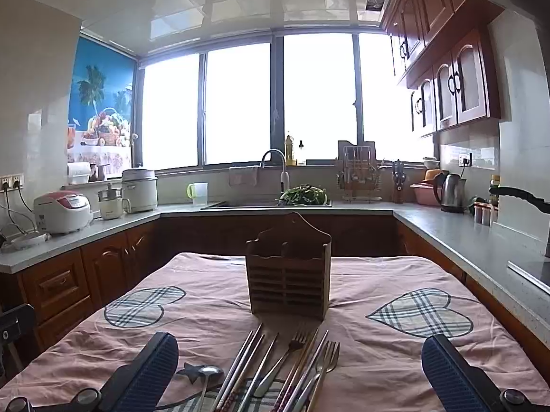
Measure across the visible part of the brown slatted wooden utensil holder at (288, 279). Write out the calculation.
Real size ≈ 15.2 cm
Edge pixels: (246, 266), (331, 267)
Apparent size = √((331 − 246)² + (267 − 266)²) = 85 px
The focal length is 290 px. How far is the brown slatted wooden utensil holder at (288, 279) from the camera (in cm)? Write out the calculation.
Distance from the camera = focal length × real size / apparent size = 290 × 15.2 / 85 = 51.9 cm
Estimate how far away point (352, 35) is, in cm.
194.7
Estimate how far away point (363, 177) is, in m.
1.883
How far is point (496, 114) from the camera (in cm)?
84.5
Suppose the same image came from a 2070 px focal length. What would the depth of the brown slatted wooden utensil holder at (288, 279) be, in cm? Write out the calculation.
Distance from the camera = focal length × real size / apparent size = 2070 × 15.2 / 85 = 370.2 cm
